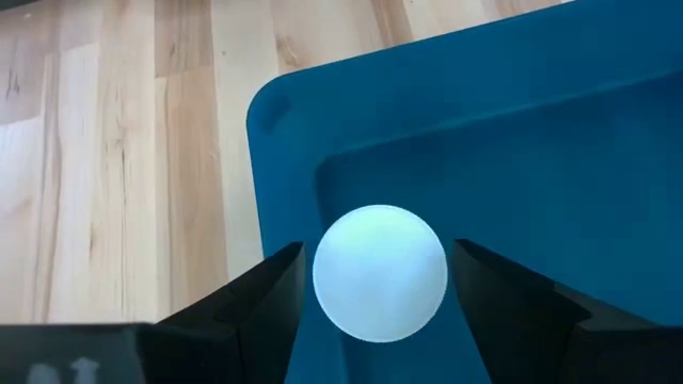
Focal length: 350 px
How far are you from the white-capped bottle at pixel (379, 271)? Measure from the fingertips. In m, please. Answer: 0.007 metres
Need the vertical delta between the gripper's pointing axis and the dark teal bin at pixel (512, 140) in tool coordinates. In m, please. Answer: up 0.019 metres
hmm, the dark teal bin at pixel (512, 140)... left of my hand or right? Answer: right
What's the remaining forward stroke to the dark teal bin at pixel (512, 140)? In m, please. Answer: 0.094 metres
